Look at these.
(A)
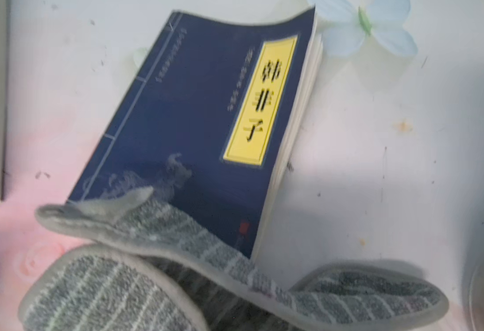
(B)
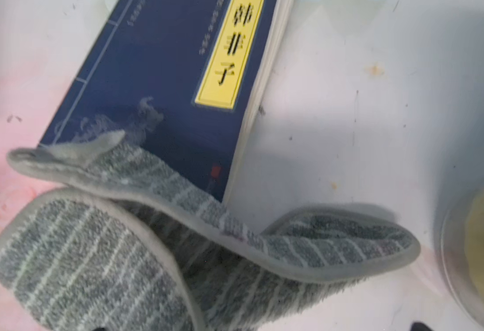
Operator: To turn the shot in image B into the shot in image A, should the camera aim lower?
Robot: no
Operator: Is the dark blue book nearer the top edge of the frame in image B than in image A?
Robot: yes
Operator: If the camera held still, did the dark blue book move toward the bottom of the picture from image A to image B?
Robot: no
